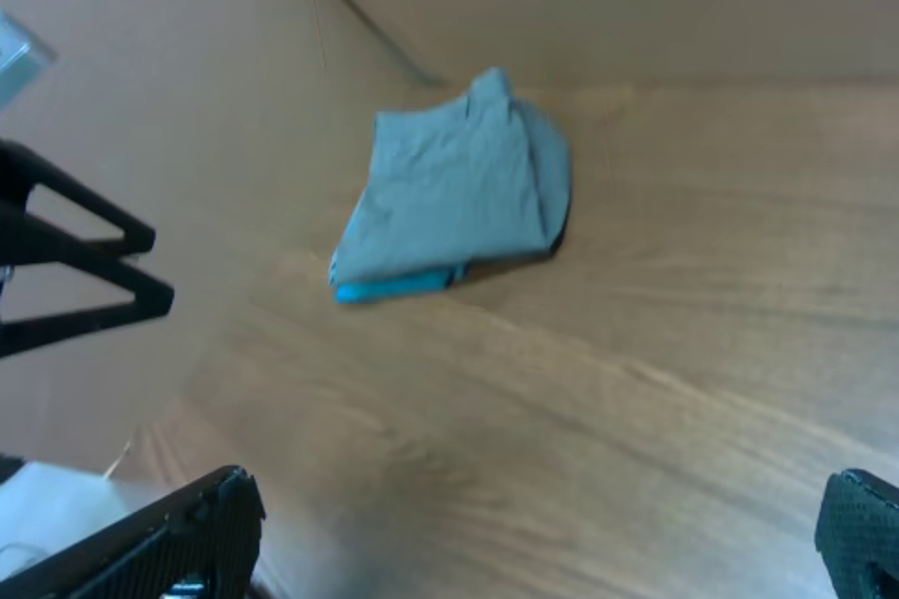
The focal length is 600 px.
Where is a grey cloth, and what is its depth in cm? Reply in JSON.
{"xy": [464, 201], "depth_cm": 70.1}
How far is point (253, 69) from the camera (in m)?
0.925
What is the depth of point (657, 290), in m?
0.595
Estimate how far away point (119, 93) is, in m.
0.805
